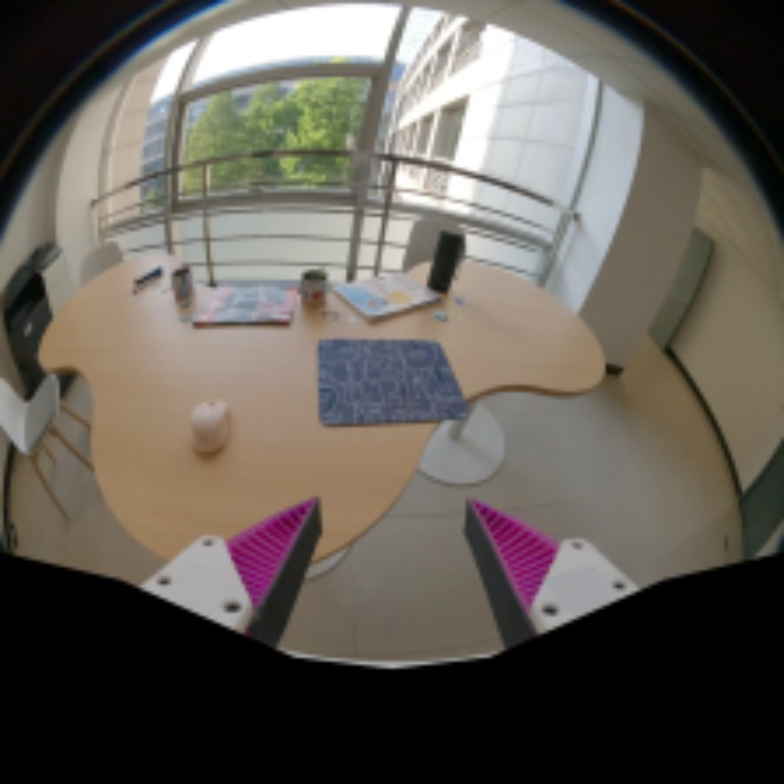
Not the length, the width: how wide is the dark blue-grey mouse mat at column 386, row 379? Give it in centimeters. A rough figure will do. 30 centimeters
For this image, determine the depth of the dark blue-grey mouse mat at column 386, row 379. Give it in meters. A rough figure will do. 0.65 meters
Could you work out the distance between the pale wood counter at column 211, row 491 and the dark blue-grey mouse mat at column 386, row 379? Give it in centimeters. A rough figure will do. 41 centimeters
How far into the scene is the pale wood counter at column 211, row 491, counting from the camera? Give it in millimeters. 408 millimeters
